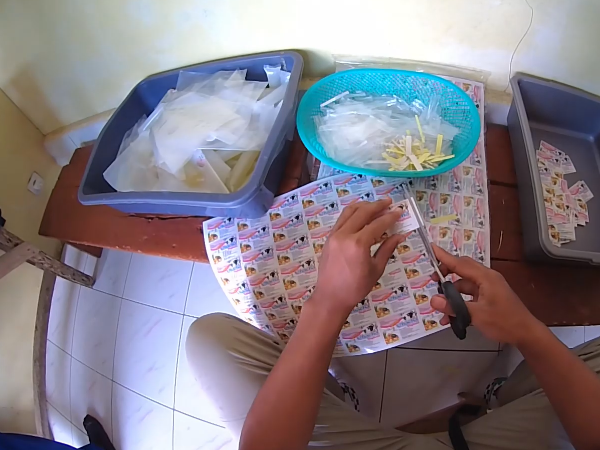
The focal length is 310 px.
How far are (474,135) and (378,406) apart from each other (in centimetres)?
65.6

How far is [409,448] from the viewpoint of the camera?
38.3 cm

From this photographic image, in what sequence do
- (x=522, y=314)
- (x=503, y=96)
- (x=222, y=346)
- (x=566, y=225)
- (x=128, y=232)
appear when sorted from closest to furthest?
(x=522, y=314)
(x=222, y=346)
(x=566, y=225)
(x=503, y=96)
(x=128, y=232)

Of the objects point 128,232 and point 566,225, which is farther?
point 128,232

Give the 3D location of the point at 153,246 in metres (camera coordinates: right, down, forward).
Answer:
(-0.335, 0.042, 0.639)

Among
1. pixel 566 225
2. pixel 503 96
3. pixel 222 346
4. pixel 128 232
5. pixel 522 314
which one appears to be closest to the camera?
pixel 522 314

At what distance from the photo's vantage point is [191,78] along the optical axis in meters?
0.638

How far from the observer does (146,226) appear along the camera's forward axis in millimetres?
664

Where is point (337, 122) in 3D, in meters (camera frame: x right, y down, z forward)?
(0.063, -0.184, 0.529)

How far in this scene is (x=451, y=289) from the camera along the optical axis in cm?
31.6

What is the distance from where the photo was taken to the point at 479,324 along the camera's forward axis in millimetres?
284

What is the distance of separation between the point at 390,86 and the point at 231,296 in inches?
20.53

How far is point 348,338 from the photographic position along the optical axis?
468 millimetres

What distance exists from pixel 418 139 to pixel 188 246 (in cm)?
49.6

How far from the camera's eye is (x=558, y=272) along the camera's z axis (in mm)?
410

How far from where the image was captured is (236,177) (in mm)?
534

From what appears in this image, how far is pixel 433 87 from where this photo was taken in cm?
53.1

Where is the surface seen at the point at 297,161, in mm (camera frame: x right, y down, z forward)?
(-8, -130, 625)

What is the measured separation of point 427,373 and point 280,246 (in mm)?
510

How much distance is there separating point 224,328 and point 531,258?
521mm

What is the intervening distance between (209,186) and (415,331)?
0.427m

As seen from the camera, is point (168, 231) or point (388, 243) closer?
point (388, 243)

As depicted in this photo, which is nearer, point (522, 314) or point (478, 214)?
point (522, 314)
